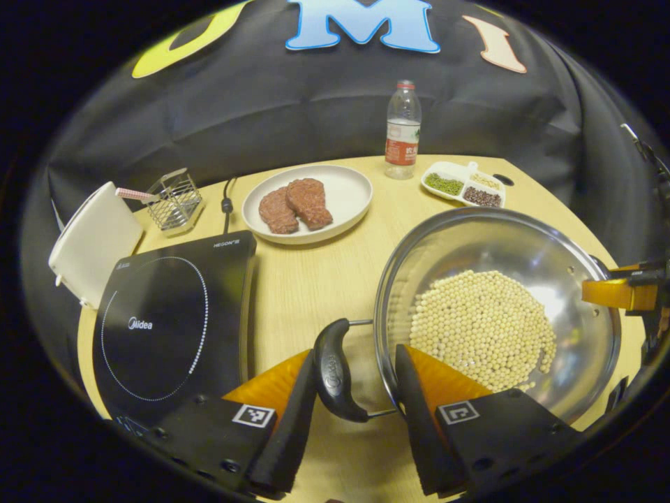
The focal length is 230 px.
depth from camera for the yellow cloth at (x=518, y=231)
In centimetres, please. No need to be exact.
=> no yellow cloth in view
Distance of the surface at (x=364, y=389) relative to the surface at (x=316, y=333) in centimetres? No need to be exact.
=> approximately 8 cm
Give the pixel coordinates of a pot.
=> (x=498, y=307)
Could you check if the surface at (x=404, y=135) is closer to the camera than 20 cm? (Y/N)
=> N
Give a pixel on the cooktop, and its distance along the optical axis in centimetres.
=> (x=171, y=321), 17 cm
